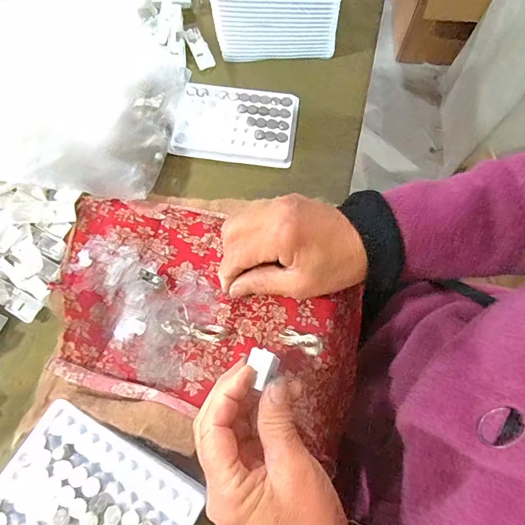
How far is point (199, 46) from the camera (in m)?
0.421
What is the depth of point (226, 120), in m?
0.389
